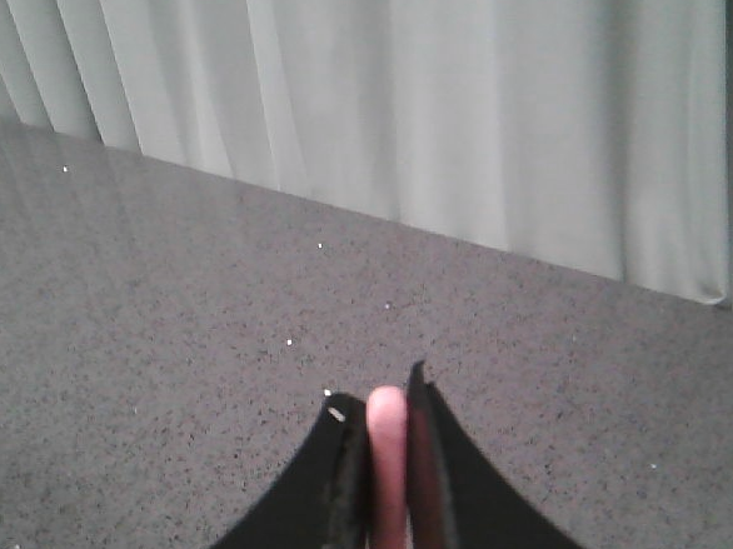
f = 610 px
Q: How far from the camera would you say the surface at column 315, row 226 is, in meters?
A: about 0.712 meters
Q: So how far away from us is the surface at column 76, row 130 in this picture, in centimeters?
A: about 105.4 centimeters
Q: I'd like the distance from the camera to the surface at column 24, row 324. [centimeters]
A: about 59.2 centimeters
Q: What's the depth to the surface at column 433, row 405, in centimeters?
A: about 10.4 centimeters
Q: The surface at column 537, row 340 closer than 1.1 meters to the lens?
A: yes
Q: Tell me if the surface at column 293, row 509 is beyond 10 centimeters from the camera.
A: no
